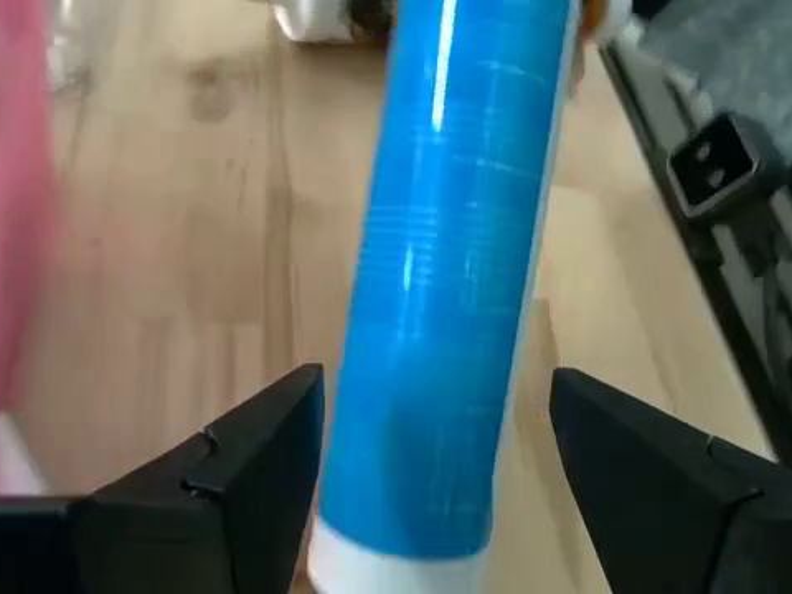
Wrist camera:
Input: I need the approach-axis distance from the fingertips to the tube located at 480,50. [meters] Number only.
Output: 0.010
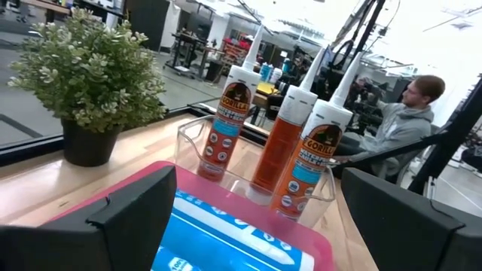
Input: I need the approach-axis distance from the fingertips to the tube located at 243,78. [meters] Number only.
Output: 0.279
